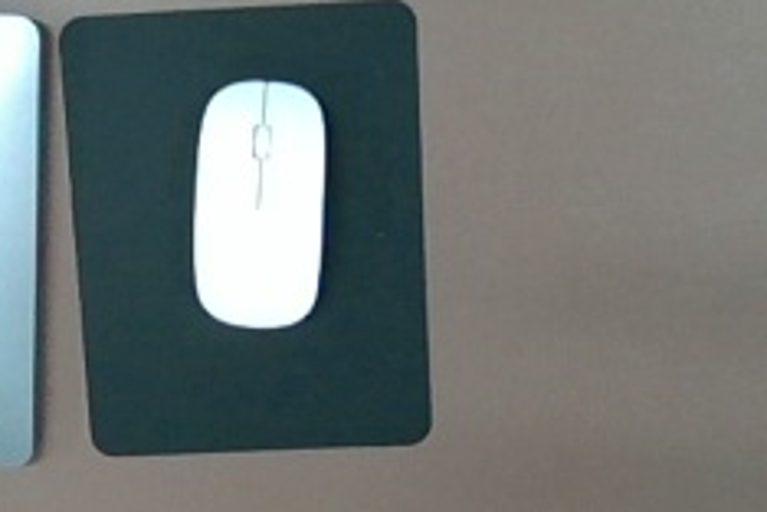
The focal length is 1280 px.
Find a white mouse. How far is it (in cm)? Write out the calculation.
Location: (263, 126)
Endpoints: (253, 326), (265, 83)
Size in the image = √((265 − 253)² + (326 − 83)²) = 243 px
Actual size ≈ 11.0 cm
Distance = focal length × actual size ÷ size in the image = 1280 × 11.0 ÷ 243 = 57.9 cm
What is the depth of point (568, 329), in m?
0.602
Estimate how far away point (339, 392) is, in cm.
60.7
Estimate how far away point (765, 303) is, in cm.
59.8
